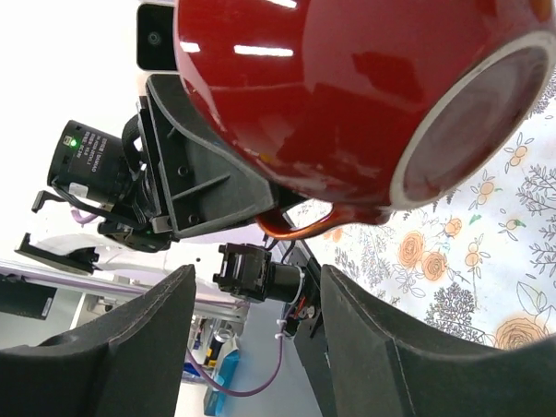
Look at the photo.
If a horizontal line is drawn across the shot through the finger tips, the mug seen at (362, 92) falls above it.
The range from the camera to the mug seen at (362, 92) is 8.8 cm.
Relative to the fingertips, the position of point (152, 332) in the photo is lower.
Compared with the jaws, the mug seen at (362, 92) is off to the right.
